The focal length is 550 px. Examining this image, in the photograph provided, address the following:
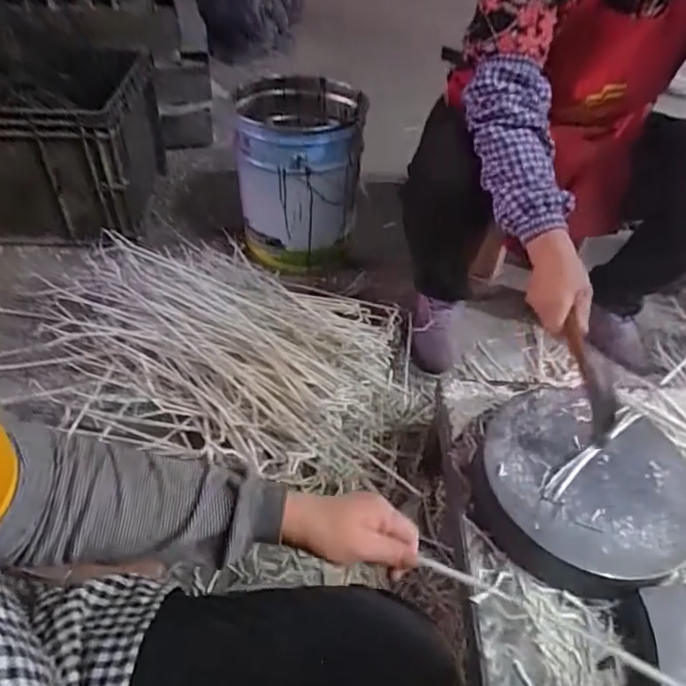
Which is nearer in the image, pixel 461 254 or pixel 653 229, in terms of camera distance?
pixel 653 229

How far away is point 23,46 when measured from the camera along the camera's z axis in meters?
1.03

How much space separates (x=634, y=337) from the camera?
3.693ft

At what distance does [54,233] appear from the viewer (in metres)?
1.28

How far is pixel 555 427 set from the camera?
2.281 ft

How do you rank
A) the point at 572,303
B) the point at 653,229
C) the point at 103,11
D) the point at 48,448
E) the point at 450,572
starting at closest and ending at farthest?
the point at 48,448 → the point at 450,572 → the point at 572,303 → the point at 653,229 → the point at 103,11

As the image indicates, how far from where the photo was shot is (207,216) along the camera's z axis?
1.46m

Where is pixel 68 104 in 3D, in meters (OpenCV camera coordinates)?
(-0.559, -0.485, 1.111)

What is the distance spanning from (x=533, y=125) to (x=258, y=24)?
1.86m

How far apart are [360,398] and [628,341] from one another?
626mm

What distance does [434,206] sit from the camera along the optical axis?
58.77 inches

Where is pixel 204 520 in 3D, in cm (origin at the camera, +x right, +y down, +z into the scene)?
(-11.6, 15.0, 46.0)

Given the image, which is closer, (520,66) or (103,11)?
(520,66)

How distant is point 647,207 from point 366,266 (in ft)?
2.18

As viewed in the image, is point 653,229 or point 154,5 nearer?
point 653,229

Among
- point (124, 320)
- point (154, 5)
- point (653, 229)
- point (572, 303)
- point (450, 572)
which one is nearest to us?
point (450, 572)

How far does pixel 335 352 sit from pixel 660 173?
0.73 meters

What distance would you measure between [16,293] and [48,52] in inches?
20.00

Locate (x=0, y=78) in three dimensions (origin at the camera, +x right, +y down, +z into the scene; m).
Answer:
(-0.658, -0.508, 1.049)

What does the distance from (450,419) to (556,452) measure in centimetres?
16.2

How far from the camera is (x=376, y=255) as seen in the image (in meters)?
1.51

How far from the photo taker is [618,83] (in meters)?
0.88

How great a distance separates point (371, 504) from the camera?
0.49 meters
